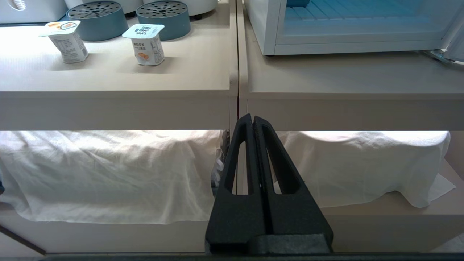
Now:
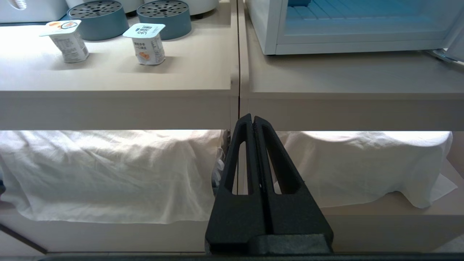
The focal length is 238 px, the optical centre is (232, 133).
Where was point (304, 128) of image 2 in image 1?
[304, 128]
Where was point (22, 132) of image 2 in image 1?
[21, 133]
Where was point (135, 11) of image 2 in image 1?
[134, 12]
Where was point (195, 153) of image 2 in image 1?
[194, 153]
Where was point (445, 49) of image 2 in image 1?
[442, 49]
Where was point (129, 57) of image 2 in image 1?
[128, 57]
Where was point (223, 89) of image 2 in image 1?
[222, 90]
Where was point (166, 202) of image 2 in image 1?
[165, 202]
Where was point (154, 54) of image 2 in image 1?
[154, 55]
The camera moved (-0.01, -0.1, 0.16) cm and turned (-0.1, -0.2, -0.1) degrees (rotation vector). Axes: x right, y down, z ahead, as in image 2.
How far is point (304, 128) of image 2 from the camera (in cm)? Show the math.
In image 1: (304, 128)
Lens distortion: small
Without the rotation = (304, 128) rotated by (0.1, 0.2, 0.1) degrees = (305, 128)
Disparity in x = 305 - 304 = 1 px, too small to triangulate
Depth: about 47.1 cm
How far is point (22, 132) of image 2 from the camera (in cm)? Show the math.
In image 1: (21, 133)
Lens distortion: small
Without the rotation = (21, 133) rotated by (0.1, 0.2, 0.1) degrees = (22, 132)
Disparity in x = 22 - 22 = 0 px, too small to triangulate
Depth: about 74.7 cm
